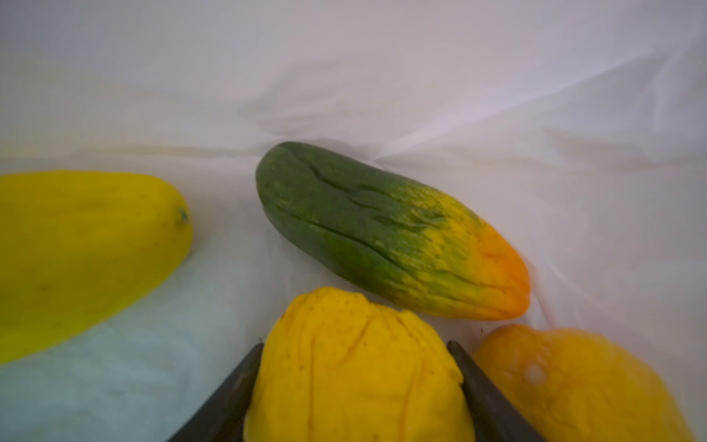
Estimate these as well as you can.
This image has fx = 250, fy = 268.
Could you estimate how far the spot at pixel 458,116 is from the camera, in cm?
17.6 cm

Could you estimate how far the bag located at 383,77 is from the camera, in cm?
17.3 cm

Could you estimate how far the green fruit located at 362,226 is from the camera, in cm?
9.7 cm

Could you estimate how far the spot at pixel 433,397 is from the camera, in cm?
6.5 cm

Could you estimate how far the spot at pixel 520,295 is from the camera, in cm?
10.5 cm

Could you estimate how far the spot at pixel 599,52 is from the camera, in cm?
24.3 cm

